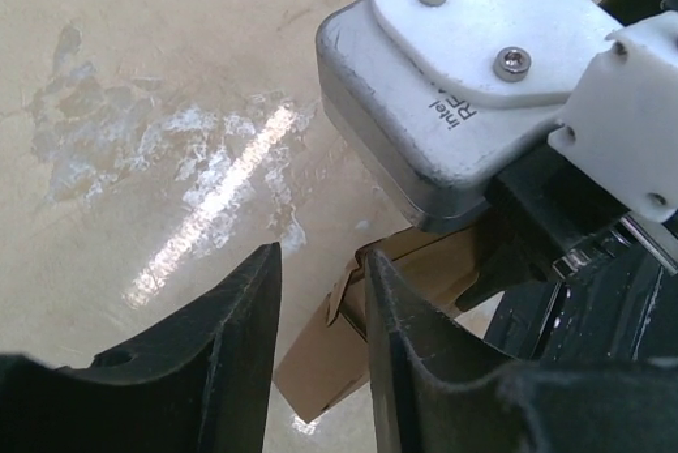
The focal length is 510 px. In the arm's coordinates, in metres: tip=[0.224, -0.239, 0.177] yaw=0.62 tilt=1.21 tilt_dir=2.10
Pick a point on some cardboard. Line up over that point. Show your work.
Cardboard: at (322, 368)
Where the gripper would land: (321, 257)
Error right in the image ≈ 0.012 m
Error up in the image ≈ -0.030 m
Image right, in the arm's axes = (cos(yaw), sin(yaw)) = (cos(0.62), sin(0.62)) = (0.814, 0.581)
Image up, in the arm's axes = (-sin(yaw), cos(yaw)) = (-0.581, 0.814)
Move = error right × image right + error up × image up = 0.012 × (0.814, 0.581) + (-0.030) × (-0.581, 0.814) = (0.027, -0.017) m
Target = tip + move = (0.224, -0.239) + (0.027, -0.017) = (0.251, -0.256) m
Distance to move = √(0.027² + (-0.017)²) = 0.032 m
Lined up before moving (within 0.02 m)? 0.032 ≥ 0.02, so no
